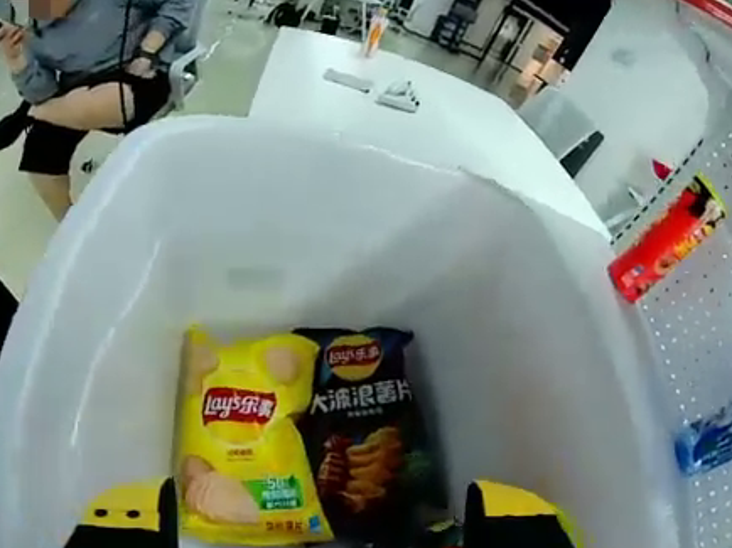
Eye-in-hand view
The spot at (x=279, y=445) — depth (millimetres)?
about 244 millimetres

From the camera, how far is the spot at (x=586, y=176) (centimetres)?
about 247.0 centimetres

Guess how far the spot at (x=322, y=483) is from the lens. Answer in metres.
about 0.257 metres

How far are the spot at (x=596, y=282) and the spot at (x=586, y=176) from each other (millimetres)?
about 2719 millimetres

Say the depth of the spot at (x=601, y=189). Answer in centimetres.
about 234.2 centimetres

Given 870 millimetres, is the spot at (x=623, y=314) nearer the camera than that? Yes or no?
yes

